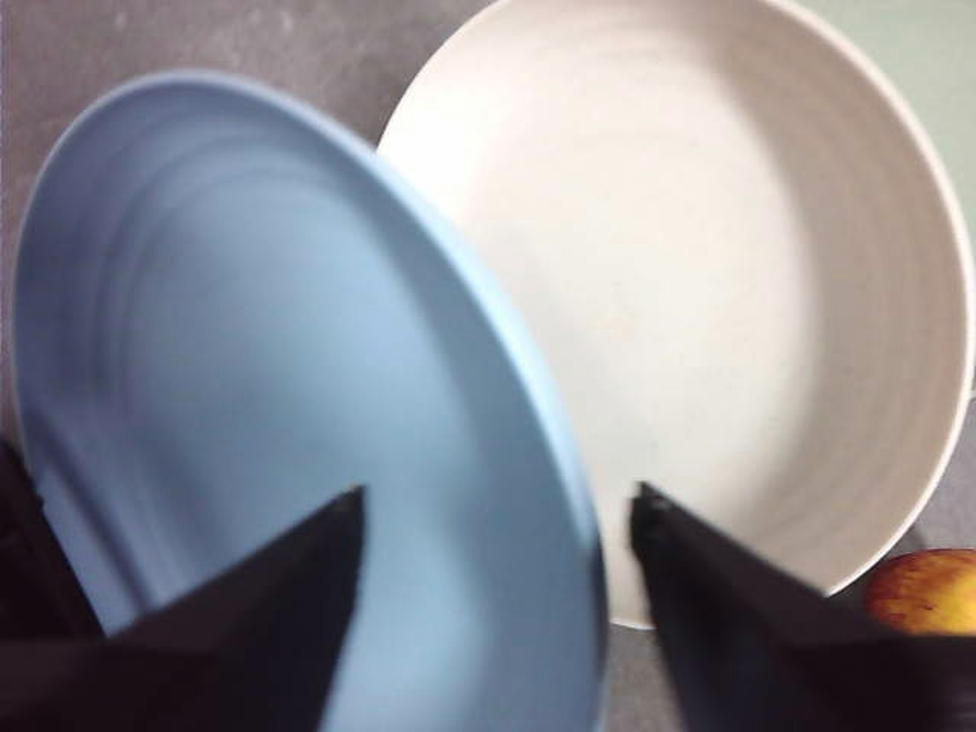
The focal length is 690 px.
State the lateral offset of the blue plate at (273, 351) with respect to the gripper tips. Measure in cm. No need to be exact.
left 6 centimetres

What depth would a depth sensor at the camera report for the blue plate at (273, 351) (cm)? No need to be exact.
18 centimetres

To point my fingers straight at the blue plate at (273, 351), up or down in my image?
up

